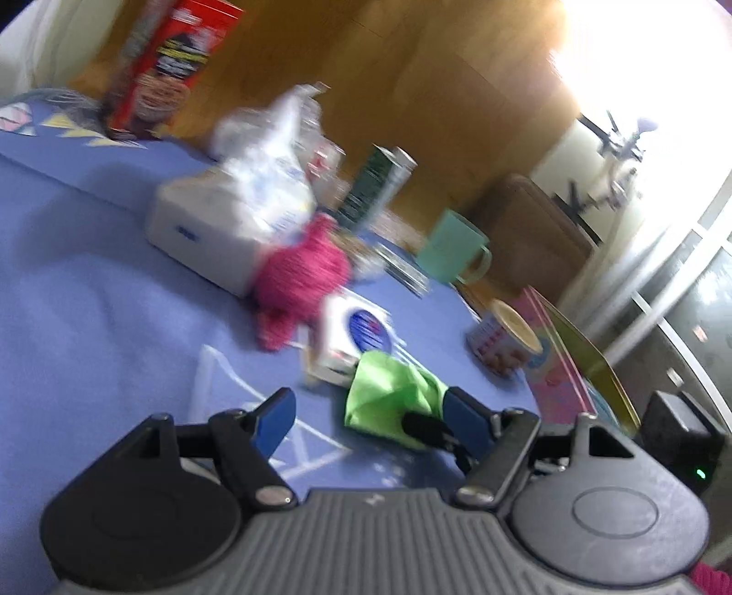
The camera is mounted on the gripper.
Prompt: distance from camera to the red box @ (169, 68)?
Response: 24.1 cm

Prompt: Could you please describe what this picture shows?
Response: A black gripper with blue fingertips is by a piece of green material on a cluttered table, with a fuzzy pink object, a green mug, boxes, a plastic bag and a red package also in view.

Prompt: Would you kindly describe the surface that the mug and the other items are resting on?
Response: They are on a table covered with a blue cloth that has some light markings.

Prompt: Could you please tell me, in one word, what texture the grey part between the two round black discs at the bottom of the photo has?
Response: Ribbed

